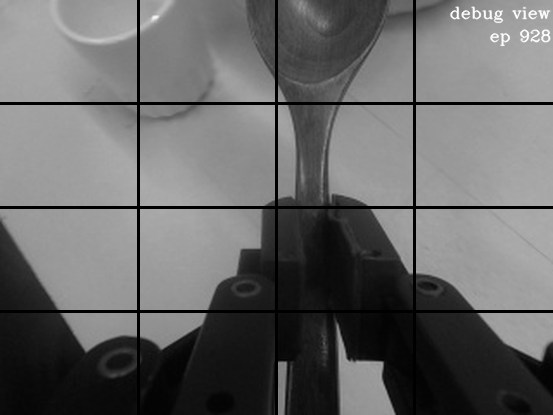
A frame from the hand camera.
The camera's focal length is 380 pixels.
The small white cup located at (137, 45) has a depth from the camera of 16.9 centimetres.
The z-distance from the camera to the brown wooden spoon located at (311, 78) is 9.6 centimetres.
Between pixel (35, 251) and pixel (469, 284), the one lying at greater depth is pixel (35, 251).
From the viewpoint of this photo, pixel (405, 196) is 19.8 centimetres away.
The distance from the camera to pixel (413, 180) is 20.0 centimetres.
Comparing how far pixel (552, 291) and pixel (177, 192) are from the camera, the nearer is pixel (552, 291).
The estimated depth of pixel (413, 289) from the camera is 6.7 centimetres.
